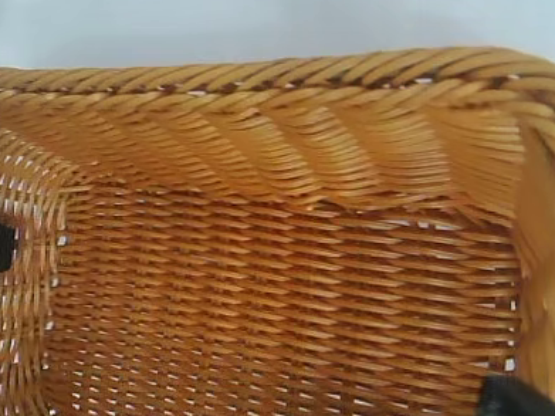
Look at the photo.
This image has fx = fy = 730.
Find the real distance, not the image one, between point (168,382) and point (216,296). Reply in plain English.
distance from point (168,382) to point (216,296) is roughly 51 mm
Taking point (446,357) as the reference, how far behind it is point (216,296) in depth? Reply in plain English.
Relative to point (446,357), point (216,296) is further back by 58 mm.
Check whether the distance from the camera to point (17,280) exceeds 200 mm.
Yes
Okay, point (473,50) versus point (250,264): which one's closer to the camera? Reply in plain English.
Of point (473,50) and point (250,264), the shallower in depth is point (473,50).
